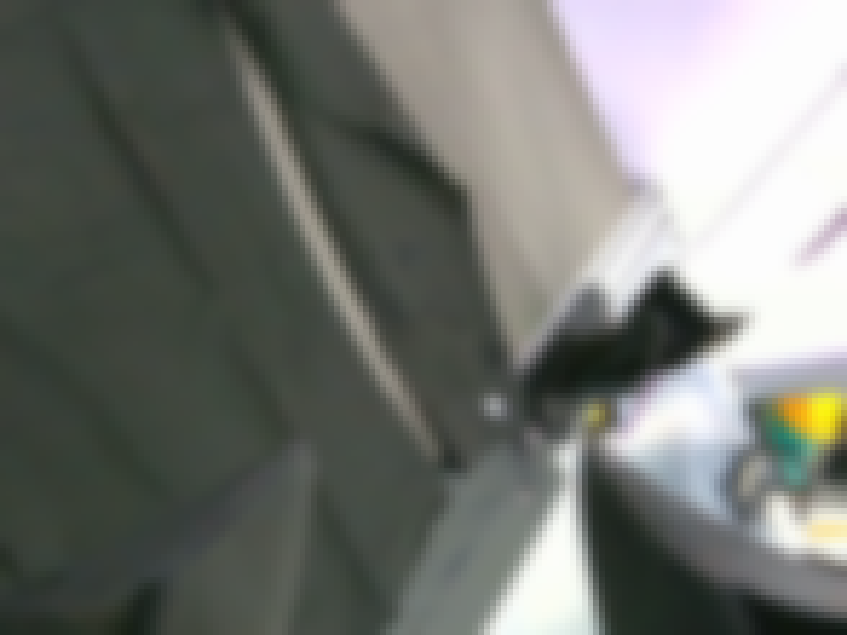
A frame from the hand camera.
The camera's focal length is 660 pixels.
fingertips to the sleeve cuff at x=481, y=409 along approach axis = 210 millimetres
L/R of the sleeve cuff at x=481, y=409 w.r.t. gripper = Right
